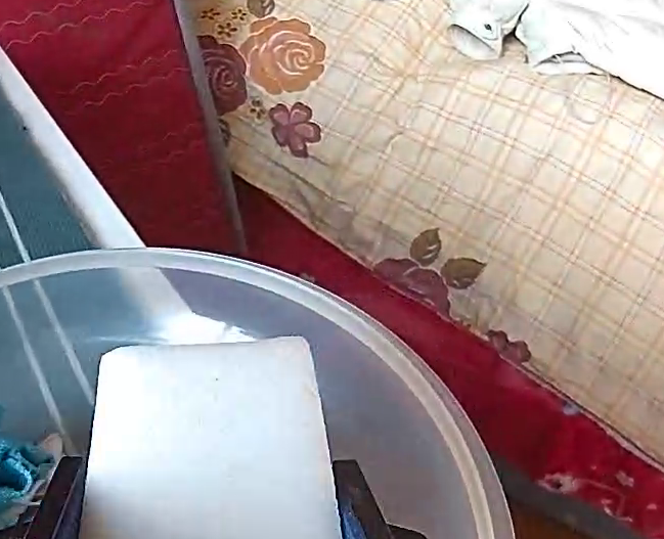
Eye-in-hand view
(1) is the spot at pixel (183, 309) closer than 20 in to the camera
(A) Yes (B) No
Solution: A
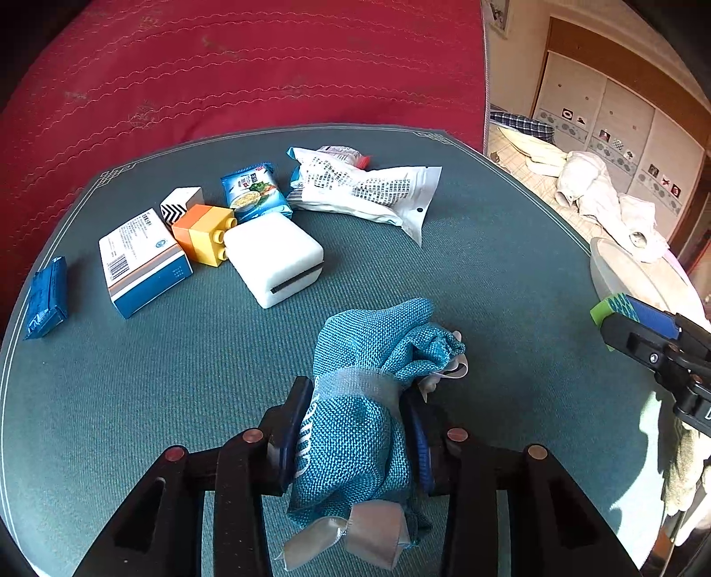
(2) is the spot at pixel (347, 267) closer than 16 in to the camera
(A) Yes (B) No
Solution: A
